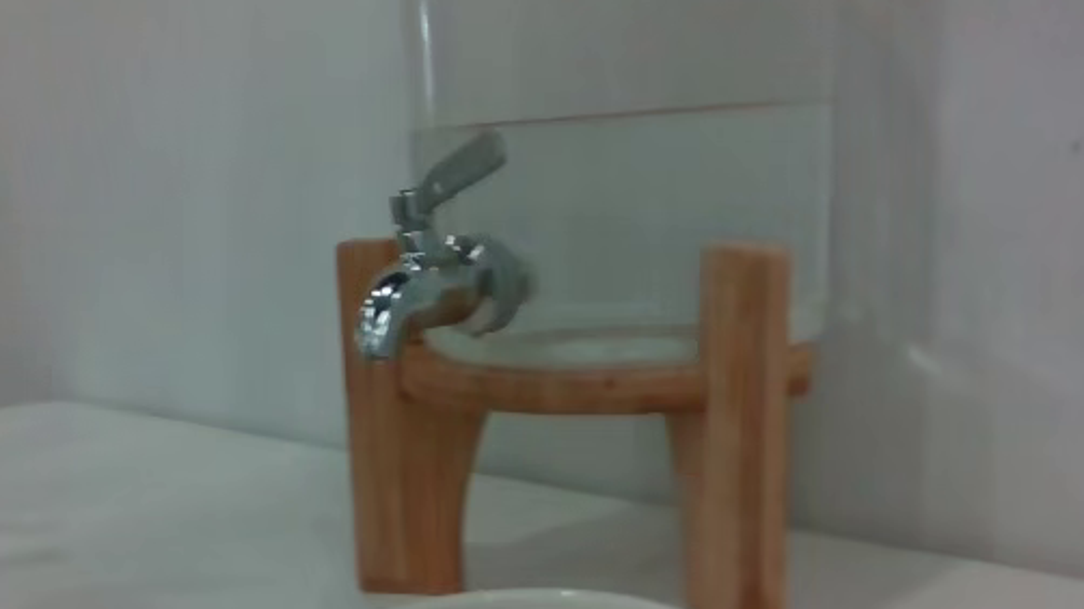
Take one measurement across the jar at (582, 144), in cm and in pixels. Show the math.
True size ≈ 13.9 cm
Opposite edges: (413, 144), (830, 144)
Size in the image = 830 - 413 = 417 px
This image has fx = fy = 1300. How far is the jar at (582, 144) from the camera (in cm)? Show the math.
Distance from the camera = focal length * true size / size in the image = 1300 * 13.9 / 417 = 43.3 cm
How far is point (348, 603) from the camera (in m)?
0.53
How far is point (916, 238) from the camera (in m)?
0.53
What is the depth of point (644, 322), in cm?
42.9
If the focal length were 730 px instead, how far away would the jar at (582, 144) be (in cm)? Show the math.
Distance from the camera = focal length * true size / size in the image = 730 * 13.9 / 417 = 24.3 cm
